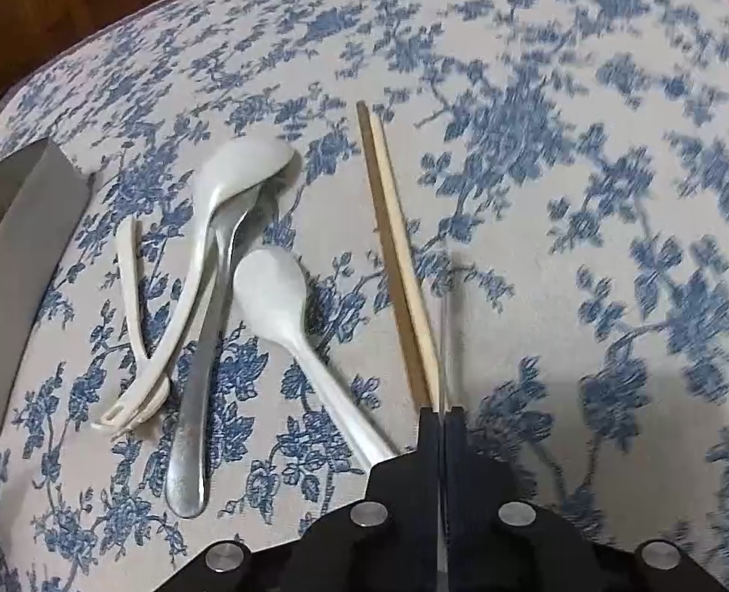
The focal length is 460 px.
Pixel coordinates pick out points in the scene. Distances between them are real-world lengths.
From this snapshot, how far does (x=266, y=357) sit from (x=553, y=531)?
13.1cm

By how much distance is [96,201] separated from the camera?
28.2 centimetres

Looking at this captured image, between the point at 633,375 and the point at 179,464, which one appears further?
the point at 179,464

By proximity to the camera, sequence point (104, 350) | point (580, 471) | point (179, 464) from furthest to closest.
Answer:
point (104, 350), point (179, 464), point (580, 471)

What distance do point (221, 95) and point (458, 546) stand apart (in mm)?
326

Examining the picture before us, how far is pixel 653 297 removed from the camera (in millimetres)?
146

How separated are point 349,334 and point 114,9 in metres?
1.56

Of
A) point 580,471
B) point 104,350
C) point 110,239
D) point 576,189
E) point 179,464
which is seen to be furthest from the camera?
point 110,239

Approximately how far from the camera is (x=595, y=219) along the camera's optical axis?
0.557ft

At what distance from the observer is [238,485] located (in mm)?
152

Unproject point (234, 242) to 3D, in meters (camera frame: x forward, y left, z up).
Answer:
(0.215, 0.063, 0.026)

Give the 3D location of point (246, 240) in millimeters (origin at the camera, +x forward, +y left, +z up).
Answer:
(214, 57, 27)

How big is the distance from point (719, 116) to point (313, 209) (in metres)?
0.23

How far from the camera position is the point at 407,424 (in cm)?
14.9

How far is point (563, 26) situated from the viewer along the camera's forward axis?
0.26 m

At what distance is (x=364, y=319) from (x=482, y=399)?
0.178 ft

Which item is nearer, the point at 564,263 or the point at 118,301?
the point at 564,263

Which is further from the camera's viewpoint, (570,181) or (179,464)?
(570,181)

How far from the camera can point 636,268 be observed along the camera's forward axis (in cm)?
15.3

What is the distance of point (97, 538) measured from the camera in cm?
15.4

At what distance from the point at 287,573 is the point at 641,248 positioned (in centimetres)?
16.7

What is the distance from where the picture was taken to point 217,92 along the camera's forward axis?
310 millimetres

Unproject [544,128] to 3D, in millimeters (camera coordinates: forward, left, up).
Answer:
(205, -86, 84)
